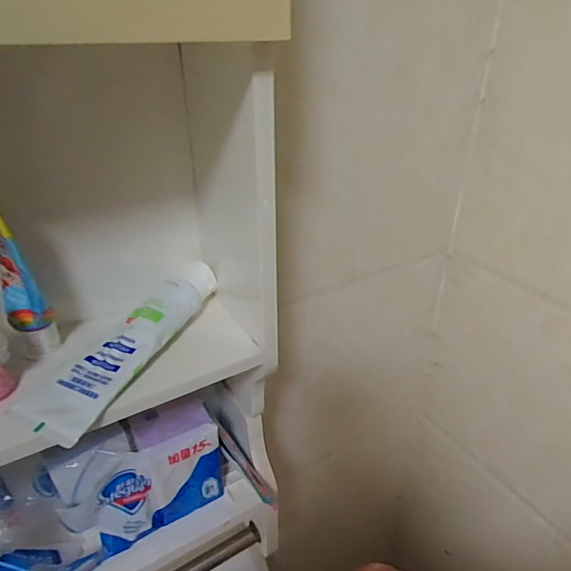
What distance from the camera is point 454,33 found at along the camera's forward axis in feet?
1.46

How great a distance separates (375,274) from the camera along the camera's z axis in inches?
21.83

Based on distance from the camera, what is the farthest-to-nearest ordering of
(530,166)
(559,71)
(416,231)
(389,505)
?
(389,505)
(416,231)
(530,166)
(559,71)

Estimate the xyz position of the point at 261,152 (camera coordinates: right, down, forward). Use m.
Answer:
(-0.013, -0.076, 0.261)

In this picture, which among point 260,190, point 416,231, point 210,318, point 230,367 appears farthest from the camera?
point 416,231

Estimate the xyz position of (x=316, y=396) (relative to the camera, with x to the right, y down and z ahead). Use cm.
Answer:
(4.6, 16.5, 66.7)

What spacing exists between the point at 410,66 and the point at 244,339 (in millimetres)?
310

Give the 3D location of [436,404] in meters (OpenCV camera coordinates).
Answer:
(0.251, 0.196, 0.728)

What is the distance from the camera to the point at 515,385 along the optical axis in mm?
588

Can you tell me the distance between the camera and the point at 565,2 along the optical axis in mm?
408

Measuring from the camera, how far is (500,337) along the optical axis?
22.73 inches

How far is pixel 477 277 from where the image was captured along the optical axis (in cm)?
57.8

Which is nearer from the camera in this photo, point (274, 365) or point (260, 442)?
point (274, 365)

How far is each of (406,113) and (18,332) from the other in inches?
15.70

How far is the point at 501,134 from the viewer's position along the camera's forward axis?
501 millimetres

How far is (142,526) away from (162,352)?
18.2cm

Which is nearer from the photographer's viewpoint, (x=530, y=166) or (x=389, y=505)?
(x=530, y=166)

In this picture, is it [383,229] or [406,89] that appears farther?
[383,229]

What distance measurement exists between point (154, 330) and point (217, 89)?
0.18m

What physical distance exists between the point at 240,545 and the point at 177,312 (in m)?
0.30

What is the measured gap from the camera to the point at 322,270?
19.92 inches

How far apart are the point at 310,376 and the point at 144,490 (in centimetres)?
28.8

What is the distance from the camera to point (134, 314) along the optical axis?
335mm
